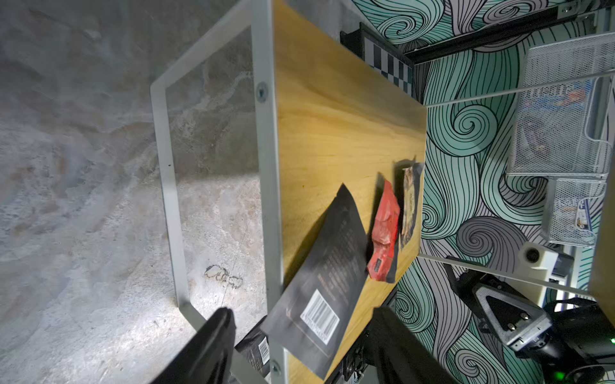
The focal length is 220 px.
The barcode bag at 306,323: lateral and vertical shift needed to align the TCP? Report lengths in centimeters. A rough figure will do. right: 0, down: 2
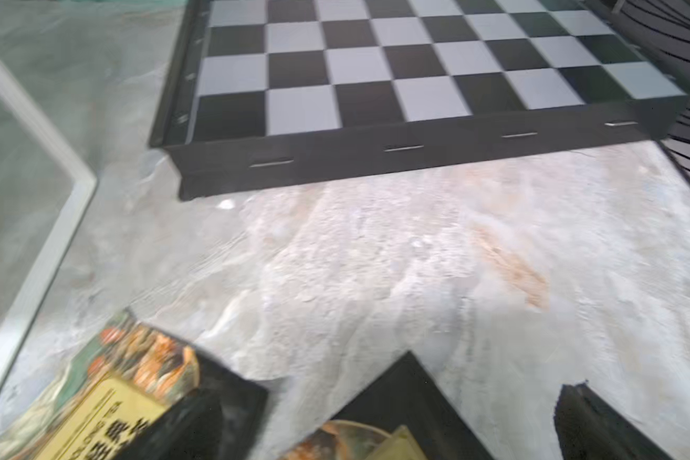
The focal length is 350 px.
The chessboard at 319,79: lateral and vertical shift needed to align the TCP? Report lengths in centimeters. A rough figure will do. left: 4, up: 5
